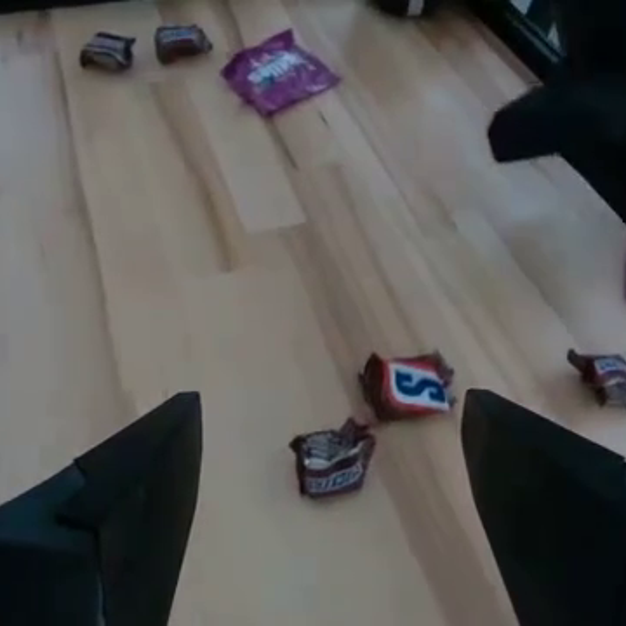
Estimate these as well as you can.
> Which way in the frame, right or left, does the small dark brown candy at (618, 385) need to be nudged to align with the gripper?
Left.
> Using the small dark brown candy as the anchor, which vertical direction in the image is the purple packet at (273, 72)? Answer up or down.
Up.
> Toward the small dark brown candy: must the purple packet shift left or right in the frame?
Right.
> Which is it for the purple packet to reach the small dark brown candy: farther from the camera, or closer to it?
Closer.
